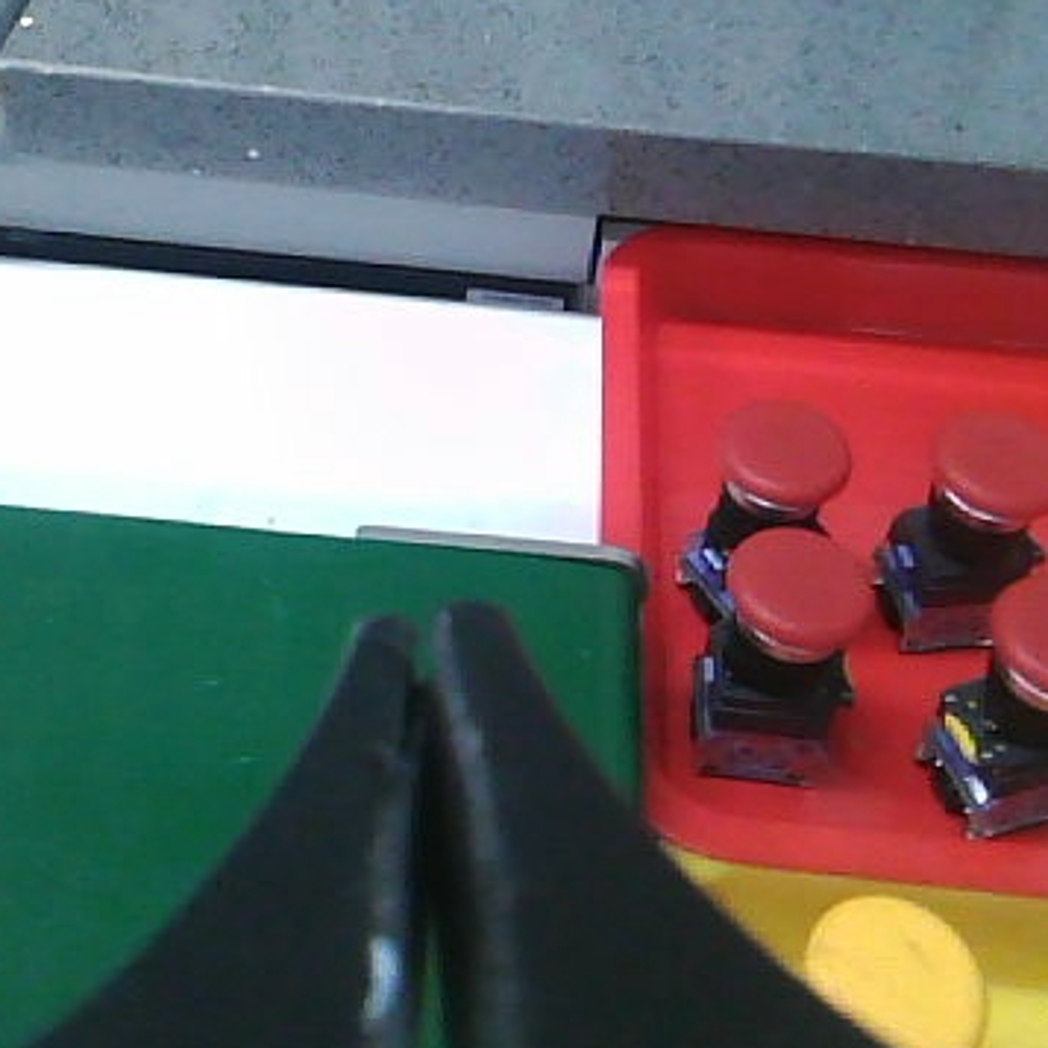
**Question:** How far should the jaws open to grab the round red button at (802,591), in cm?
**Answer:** I'd put it at 3.4 centimetres.

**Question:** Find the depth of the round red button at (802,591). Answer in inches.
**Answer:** About 14.7 inches.

